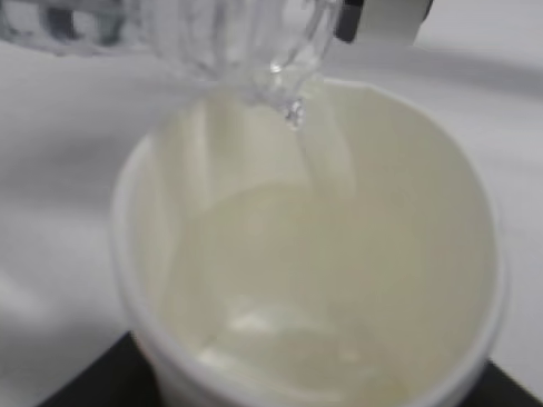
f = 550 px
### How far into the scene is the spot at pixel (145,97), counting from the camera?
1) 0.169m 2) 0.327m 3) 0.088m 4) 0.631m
2)

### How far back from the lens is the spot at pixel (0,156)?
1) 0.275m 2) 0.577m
1)

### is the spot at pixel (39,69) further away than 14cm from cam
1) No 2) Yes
2)

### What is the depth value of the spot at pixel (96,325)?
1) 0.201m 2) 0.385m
1)

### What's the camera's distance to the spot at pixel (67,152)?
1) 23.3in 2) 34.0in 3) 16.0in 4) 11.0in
4)

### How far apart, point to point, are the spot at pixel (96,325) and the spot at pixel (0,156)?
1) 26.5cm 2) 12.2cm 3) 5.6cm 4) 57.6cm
2)

